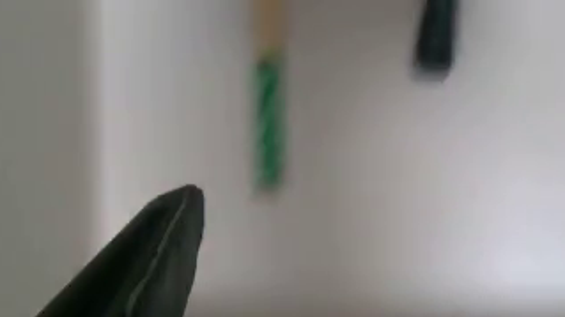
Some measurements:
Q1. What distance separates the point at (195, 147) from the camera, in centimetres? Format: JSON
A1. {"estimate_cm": 34.8}

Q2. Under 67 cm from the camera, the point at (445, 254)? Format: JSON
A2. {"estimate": true}

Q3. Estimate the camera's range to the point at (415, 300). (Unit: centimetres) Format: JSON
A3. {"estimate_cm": 32.3}

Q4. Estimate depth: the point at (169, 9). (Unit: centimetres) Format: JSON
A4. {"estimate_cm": 34.7}

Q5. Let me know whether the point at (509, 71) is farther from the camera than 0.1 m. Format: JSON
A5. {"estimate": true}

